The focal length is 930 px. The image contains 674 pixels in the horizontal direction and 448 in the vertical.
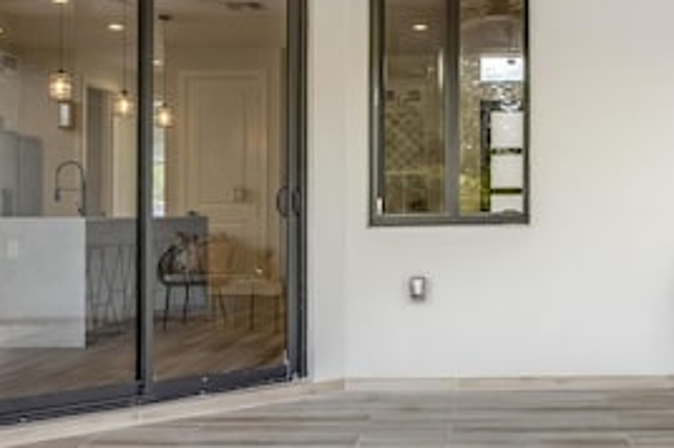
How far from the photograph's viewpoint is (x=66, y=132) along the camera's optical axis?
4.57 m

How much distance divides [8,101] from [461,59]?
2332mm

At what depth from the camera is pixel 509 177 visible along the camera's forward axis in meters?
5.25

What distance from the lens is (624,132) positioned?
5.12 m

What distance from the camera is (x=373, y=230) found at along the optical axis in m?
5.34

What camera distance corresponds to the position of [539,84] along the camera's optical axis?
520 cm

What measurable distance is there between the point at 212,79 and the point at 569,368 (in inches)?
98.2

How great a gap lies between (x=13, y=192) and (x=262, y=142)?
1235mm

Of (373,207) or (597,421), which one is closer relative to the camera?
(597,421)

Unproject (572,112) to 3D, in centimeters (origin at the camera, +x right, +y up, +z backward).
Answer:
(134, 64, -517)

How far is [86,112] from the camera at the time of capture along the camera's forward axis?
15.1 feet

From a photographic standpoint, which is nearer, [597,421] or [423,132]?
[597,421]

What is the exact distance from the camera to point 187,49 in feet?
15.9

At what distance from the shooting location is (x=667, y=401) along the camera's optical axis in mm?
4695

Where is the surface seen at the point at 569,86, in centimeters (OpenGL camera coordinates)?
(133, 79, -517)

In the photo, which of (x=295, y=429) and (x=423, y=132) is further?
(x=423, y=132)

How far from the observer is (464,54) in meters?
5.31

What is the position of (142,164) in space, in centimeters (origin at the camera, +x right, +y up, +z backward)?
(-90, 29, -470)

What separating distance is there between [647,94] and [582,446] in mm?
2201

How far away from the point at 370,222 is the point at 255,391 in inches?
43.6

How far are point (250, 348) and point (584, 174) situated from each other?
2070 millimetres
